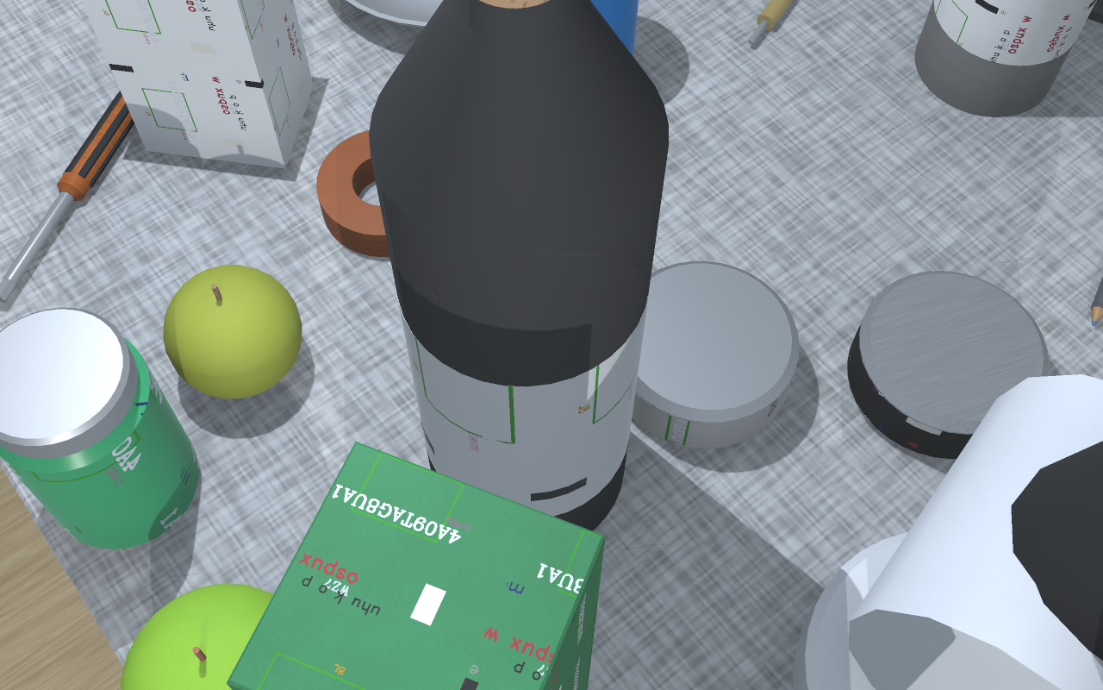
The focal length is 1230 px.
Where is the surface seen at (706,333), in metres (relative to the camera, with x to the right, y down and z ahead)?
(0.070, -0.005, 0.556)

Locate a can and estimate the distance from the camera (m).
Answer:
(713, 355), 0.550 m

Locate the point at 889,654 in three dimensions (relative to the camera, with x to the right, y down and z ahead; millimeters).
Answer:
(106, 97, 386)

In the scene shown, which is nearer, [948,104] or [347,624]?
[347,624]

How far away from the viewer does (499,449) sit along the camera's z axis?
0.450 m

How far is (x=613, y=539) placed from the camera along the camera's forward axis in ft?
1.783

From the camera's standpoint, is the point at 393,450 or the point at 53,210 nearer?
the point at 393,450

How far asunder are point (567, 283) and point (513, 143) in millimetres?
51

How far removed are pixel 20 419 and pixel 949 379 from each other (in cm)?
38.3

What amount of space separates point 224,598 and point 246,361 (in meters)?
0.115

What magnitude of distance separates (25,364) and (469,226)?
22.2cm

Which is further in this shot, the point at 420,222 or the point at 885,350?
the point at 885,350

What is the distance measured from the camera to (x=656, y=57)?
0.687 m

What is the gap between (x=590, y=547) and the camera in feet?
1.028

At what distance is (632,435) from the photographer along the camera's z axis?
1.867 feet

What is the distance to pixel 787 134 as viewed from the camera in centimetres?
66.0

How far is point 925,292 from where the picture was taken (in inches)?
22.35

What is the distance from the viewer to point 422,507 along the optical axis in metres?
0.319
